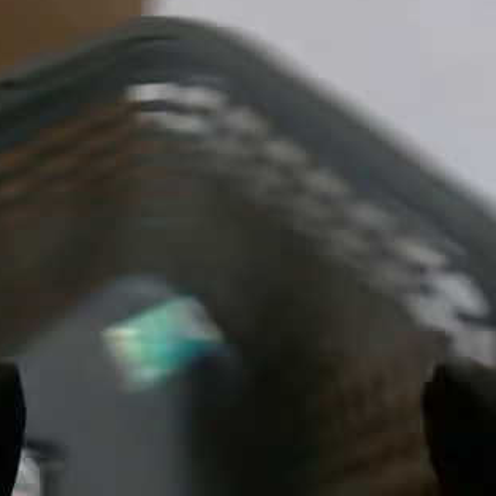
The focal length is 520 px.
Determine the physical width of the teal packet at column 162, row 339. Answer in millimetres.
62 mm.

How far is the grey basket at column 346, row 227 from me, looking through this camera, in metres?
0.344 m.

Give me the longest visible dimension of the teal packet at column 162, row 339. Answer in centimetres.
9.3 cm.

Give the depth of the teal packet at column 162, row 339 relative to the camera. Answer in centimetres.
45.3 cm.

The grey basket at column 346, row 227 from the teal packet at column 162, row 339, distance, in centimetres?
20.1 cm.

